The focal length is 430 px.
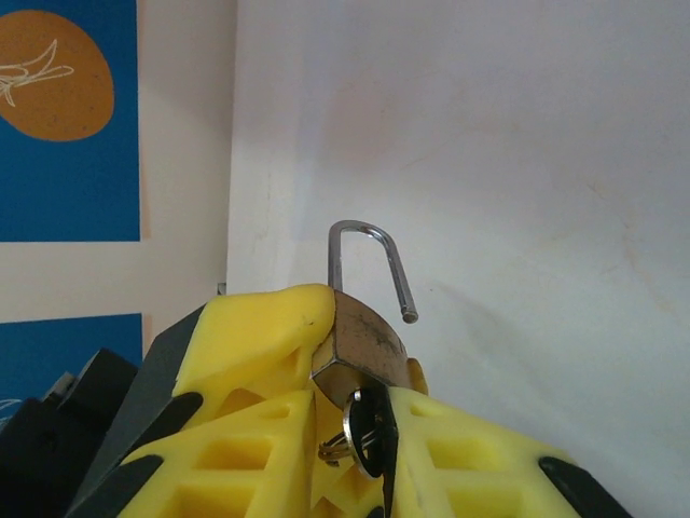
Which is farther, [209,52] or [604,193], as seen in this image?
[209,52]

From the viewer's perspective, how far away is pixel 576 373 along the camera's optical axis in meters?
0.15

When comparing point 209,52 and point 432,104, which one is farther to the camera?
point 209,52

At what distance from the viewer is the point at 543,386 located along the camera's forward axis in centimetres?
16.3

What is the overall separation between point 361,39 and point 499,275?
19.2cm

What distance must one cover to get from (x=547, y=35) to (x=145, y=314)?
0.70m

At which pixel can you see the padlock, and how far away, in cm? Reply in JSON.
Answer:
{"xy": [361, 342], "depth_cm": 9.6}

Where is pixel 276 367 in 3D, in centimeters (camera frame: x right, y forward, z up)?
(-1.4, 9.1, -2.3)

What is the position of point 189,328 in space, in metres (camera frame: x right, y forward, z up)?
(-0.039, 0.108, -0.018)

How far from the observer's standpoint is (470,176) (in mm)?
196

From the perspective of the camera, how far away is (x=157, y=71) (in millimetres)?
606

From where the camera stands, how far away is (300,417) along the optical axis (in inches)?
3.03

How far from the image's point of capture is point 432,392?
22.4 centimetres

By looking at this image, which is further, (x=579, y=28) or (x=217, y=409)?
(x=579, y=28)

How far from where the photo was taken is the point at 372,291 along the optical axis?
0.913 feet

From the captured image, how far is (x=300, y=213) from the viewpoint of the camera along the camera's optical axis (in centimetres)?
38.9

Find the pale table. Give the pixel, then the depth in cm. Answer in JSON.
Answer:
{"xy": [516, 162], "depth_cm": 17.3}

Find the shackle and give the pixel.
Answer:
(367,244)

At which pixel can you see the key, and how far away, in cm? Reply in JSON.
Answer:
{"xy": [374, 434], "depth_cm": 8.9}

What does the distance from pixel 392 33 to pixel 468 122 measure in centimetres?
9.2

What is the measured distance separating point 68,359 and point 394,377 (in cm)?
74.0
